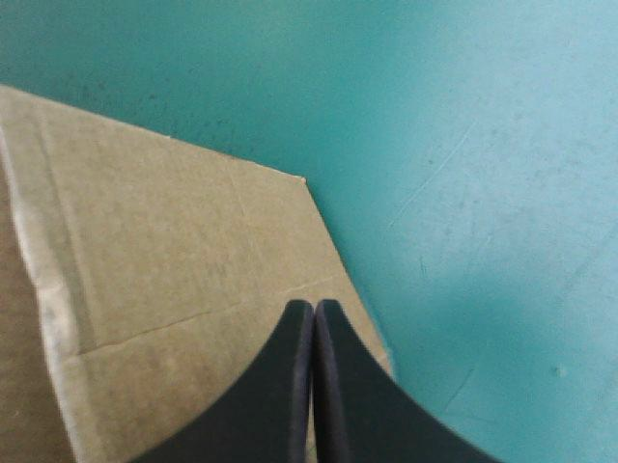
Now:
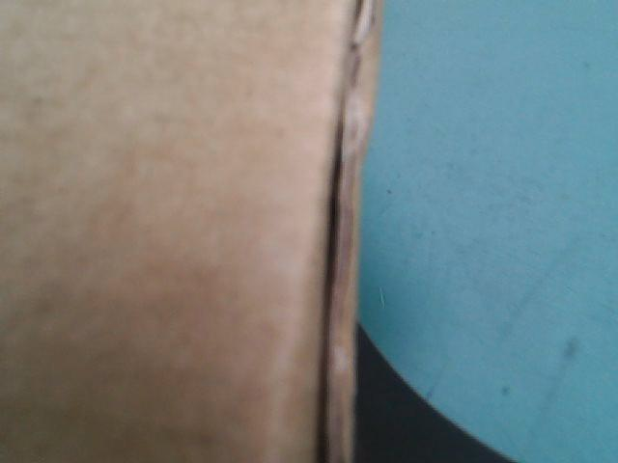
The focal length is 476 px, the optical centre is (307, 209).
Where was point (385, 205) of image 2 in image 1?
[427, 176]
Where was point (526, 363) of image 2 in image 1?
[580, 338]
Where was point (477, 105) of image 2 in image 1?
[523, 71]
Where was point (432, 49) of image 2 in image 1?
[474, 20]
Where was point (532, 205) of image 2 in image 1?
[585, 170]
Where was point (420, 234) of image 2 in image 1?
[462, 204]
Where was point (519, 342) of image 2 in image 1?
[571, 316]
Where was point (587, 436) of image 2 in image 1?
out of view
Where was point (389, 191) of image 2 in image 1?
[431, 162]
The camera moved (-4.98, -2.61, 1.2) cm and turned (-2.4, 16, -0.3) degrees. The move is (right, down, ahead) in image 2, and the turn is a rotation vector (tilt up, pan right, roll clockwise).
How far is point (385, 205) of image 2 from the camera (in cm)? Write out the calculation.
In image 1: (427, 176)
Lens distortion: small
Without the rotation = (427, 176) rotated by (2.4, -16, 0.3) degrees = (292, 157)
Disparity in x = 292 - 385 = -93 px
Pixels from centre = 292 - 307 = -15 px
Depth = (focal length · move right - pixels from centre · move ahead) / disparity = (476 · (-4.98) - (-15) · 1.2) / (-93) = (-2370.48 - (-18)) / (-93) = -2352.48 / (-93) = 25.3 cm
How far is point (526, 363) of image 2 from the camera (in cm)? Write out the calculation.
In image 1: (580, 338)
Lens distortion: small
Without the rotation = (580, 338) rotated by (2.4, -16, 0.3) degrees = (422, 305)
Disparity in x = 422 - 526 = -104 px
Pixels from centre = 422 - 307 = 115 px
Depth = (focal length · move right - pixels from centre · move ahead) / disparity = (476 · (-4.98) - 115 · 1.2) / (-104) = (-2370.48 - 138) / (-104) = -2508.48 / (-104) = 24.1 cm
